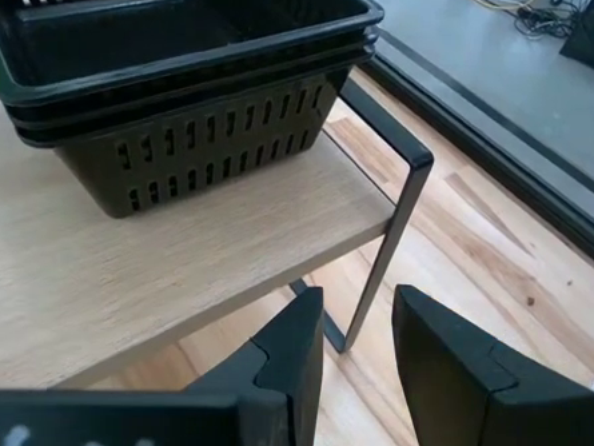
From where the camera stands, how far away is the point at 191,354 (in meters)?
0.299

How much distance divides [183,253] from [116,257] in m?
0.024

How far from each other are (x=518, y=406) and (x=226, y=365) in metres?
0.041

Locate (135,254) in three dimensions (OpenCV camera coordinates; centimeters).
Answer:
(-6.0, 1.2, 16.5)

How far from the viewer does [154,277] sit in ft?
0.522

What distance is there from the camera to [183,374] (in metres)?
0.290

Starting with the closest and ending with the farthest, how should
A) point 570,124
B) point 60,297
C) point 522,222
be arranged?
1. point 60,297
2. point 522,222
3. point 570,124

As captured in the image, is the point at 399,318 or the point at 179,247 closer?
the point at 399,318

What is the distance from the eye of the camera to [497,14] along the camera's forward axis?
2901 millimetres

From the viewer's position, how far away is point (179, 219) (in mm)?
177

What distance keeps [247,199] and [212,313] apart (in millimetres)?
52

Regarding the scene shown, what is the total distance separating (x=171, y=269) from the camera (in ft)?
0.534

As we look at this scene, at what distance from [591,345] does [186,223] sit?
325mm

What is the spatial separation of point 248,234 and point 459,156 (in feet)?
1.132

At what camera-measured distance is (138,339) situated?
143mm

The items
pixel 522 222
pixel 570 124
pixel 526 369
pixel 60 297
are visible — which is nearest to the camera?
pixel 526 369

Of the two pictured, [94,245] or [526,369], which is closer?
[526,369]

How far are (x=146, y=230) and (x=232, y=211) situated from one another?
34 millimetres

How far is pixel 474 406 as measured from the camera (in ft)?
0.200

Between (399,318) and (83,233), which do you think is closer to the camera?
(399,318)

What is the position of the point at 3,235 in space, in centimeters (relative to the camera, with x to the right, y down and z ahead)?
(-11.0, 0.5, 16.9)

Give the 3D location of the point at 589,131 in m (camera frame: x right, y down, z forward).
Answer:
(1.519, -0.476, 2.204)

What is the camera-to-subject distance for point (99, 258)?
0.531 ft
